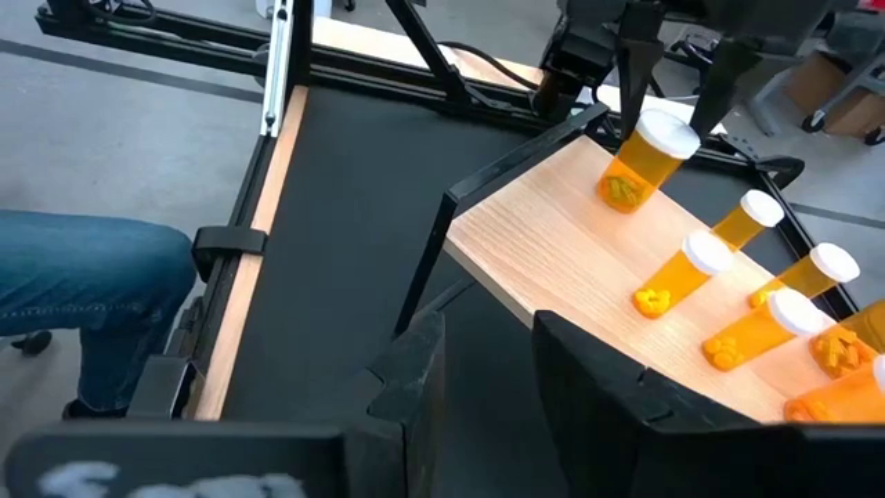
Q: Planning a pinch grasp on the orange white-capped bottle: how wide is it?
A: For the orange white-capped bottle, the width is 3.9 centimeters.
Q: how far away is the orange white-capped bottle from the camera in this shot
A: In camera coordinates, the orange white-capped bottle has a depth of 30.8 centimeters.
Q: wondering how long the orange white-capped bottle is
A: The real-world length of the orange white-capped bottle comes to approximately 7.4 centimeters.
